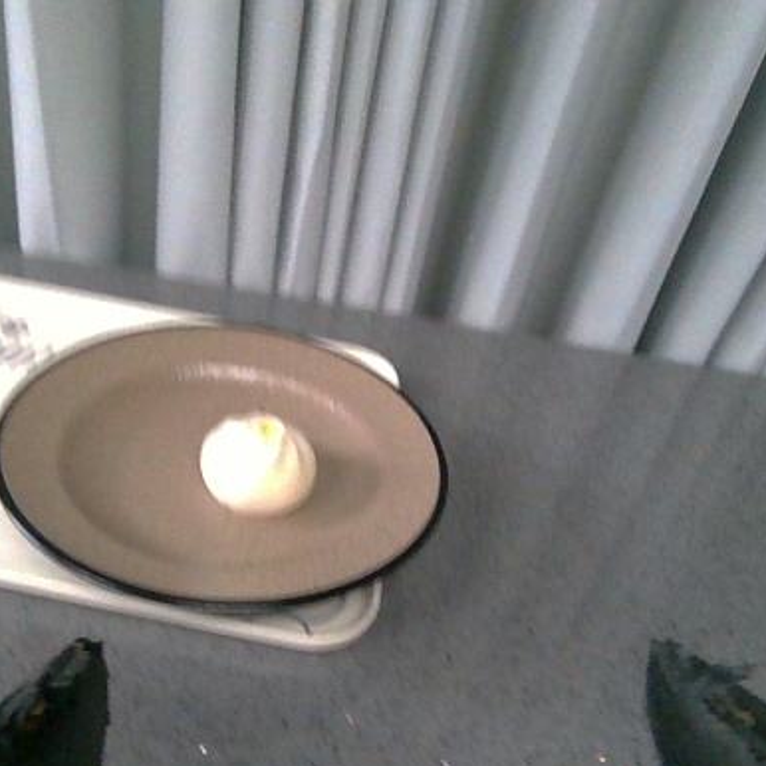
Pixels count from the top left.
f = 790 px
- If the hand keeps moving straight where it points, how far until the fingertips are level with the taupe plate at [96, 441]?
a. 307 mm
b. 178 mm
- a. 307 mm
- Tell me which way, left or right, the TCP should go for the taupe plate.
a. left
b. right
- a. left
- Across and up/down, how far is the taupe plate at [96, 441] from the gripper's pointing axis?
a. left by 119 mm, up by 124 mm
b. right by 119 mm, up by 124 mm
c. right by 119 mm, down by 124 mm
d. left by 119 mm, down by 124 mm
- d. left by 119 mm, down by 124 mm
